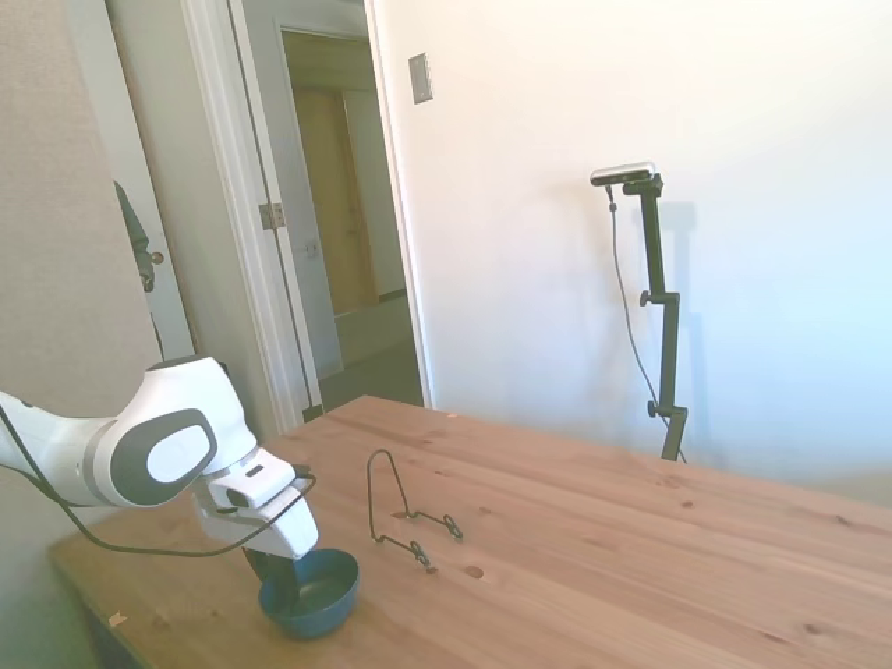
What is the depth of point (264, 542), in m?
0.660
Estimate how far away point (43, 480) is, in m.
0.569
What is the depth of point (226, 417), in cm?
63.2
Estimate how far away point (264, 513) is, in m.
0.618
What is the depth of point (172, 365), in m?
0.604
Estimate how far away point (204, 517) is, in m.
0.722
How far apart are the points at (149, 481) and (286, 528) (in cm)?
15.7
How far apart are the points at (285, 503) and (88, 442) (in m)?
0.209
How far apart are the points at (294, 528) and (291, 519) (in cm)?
1.2
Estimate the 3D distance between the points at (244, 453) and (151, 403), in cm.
12.2
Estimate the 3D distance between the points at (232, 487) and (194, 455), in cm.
7.0
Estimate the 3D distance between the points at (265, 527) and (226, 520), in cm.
8.0
